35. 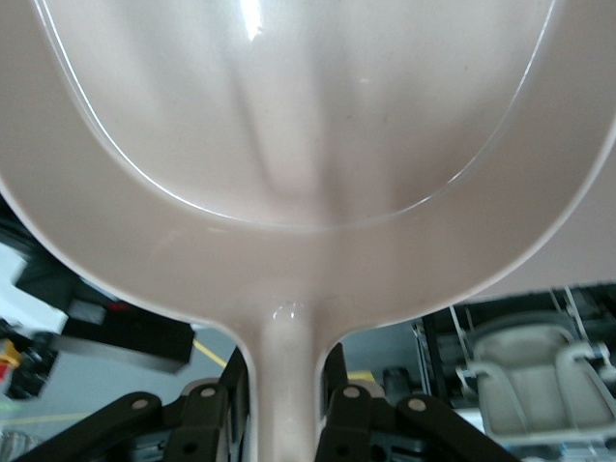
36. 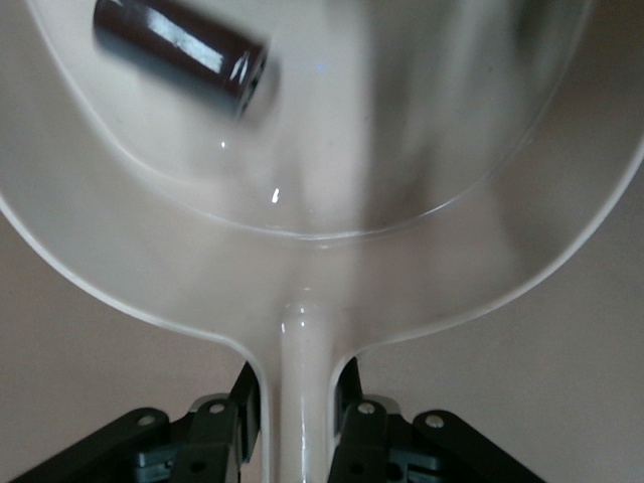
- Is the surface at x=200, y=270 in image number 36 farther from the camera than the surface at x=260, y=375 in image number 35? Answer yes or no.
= Yes
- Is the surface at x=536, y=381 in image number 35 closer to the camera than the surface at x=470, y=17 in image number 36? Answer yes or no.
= No
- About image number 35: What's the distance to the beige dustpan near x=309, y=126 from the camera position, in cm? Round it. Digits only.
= 17
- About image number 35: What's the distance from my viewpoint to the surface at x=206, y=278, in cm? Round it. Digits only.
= 16
